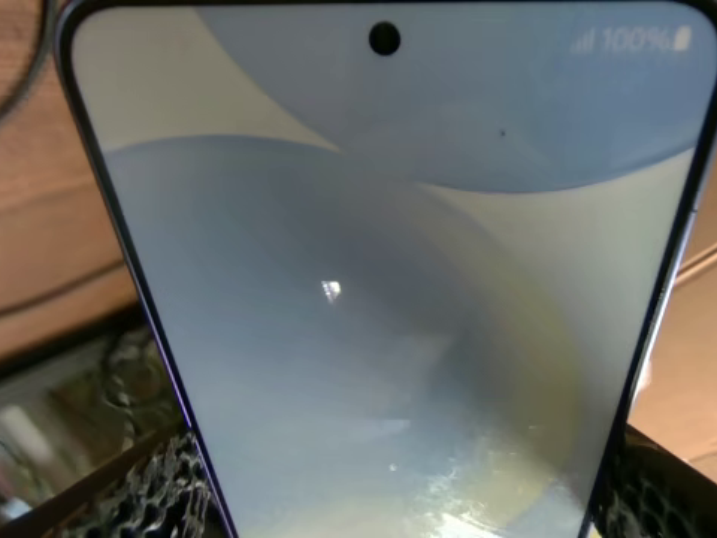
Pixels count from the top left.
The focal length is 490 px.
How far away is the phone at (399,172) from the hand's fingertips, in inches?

Approximately 2.2 inches.

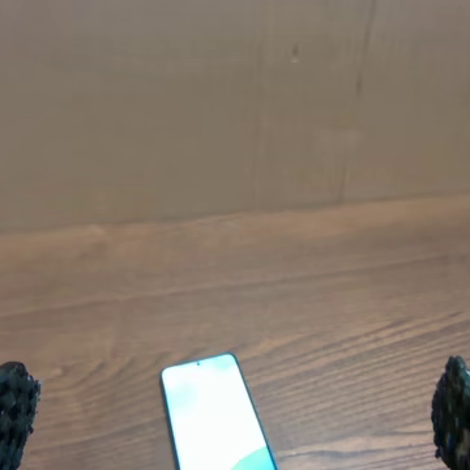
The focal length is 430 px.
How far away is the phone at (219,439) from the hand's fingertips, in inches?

Approximately 11.6 inches.

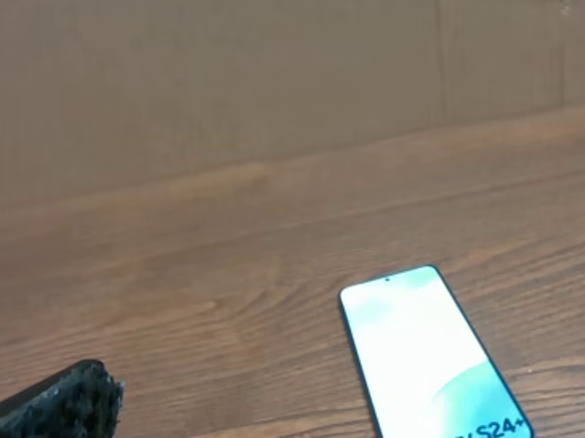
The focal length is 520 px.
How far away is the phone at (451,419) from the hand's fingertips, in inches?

Approximately 8.0 inches.

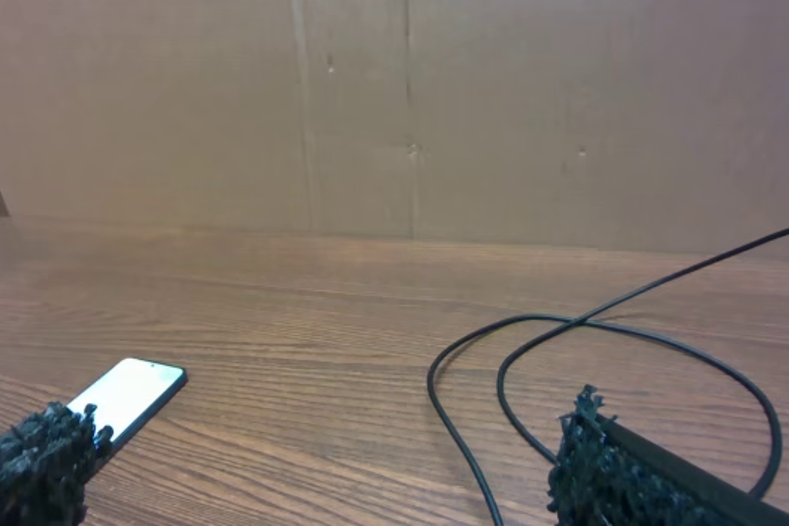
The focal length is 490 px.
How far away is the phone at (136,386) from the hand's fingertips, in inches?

Approximately 14.5 inches.

